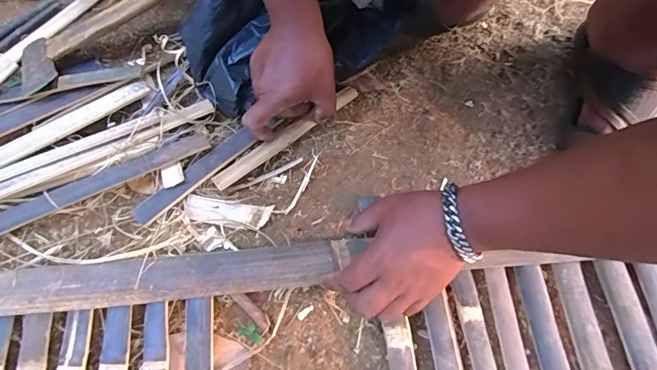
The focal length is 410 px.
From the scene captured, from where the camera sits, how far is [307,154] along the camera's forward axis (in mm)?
497

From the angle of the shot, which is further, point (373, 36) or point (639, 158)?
point (373, 36)

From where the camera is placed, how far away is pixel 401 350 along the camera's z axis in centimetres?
42.3

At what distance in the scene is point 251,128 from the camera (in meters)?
0.45

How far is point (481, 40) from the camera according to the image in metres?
0.57

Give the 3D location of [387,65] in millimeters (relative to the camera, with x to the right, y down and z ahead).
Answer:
(78, -161, 543)

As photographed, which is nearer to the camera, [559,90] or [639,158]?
[639,158]

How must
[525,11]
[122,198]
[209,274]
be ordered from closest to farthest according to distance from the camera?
[209,274] → [122,198] → [525,11]

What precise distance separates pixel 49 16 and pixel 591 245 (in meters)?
0.64

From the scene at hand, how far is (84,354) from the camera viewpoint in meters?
0.38

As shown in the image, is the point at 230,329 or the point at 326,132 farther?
the point at 326,132

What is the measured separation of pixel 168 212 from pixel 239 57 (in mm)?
196

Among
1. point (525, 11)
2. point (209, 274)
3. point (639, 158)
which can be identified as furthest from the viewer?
point (525, 11)

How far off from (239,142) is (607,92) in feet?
1.45

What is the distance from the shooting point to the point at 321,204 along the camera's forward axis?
1.571 feet

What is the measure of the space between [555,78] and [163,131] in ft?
1.67

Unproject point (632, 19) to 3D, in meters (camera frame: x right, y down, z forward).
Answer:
(0.346, -0.191, 0.475)

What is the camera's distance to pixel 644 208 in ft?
0.80

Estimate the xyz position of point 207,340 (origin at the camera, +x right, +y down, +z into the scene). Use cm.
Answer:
(-11.7, 14.9, 39.8)

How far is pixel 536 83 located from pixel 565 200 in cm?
33.2

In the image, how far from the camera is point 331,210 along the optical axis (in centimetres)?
47.6

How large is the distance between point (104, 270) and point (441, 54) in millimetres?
484

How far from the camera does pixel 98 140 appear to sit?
1.452 feet
